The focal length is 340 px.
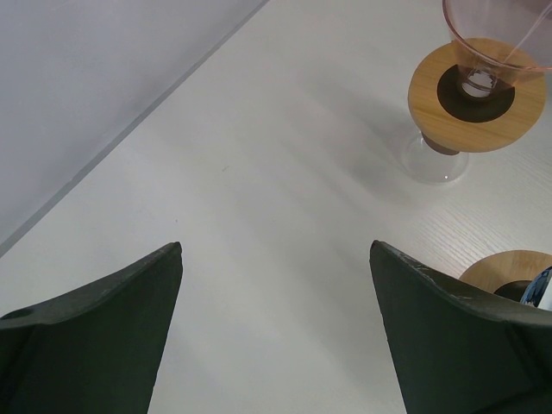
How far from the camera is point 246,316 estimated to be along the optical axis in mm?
448

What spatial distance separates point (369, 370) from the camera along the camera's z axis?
0.403 meters

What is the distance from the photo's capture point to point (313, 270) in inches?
17.60

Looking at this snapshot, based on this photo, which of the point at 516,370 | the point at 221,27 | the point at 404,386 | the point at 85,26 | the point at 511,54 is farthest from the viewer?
the point at 221,27

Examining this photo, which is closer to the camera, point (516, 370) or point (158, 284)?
point (516, 370)

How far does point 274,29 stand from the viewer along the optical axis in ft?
1.842

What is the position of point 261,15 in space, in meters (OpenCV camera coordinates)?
(-0.030, -0.334, 0.575)

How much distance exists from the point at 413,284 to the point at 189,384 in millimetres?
426

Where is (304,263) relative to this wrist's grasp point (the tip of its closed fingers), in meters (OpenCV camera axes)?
(0.036, 0.054, 0.302)

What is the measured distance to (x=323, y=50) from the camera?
1.750 feet

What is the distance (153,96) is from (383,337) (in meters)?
0.511

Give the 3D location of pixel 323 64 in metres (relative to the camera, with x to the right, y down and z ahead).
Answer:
(0.069, -0.228, 0.527)

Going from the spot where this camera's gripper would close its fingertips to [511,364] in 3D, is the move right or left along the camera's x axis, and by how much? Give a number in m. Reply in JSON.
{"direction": "right", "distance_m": 0.044}

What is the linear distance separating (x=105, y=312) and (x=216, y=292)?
392mm

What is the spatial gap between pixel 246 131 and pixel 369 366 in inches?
14.48

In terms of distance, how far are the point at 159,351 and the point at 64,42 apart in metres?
0.450

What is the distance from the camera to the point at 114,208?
531mm

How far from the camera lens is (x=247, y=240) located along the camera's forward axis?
1.560 feet

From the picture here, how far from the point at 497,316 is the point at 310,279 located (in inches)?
15.04

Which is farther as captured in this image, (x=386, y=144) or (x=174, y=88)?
(x=174, y=88)

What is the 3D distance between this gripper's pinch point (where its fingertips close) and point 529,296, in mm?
159

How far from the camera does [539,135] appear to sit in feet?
1.434

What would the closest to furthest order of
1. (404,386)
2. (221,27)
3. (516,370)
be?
(516,370)
(404,386)
(221,27)

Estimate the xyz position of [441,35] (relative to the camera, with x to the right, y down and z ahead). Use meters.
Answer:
(0.243, -0.261, 0.501)

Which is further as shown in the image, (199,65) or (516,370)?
(199,65)

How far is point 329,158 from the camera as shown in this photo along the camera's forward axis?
0.484m

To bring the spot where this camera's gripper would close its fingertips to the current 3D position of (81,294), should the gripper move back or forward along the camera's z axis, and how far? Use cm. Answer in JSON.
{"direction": "back", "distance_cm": 6.0}
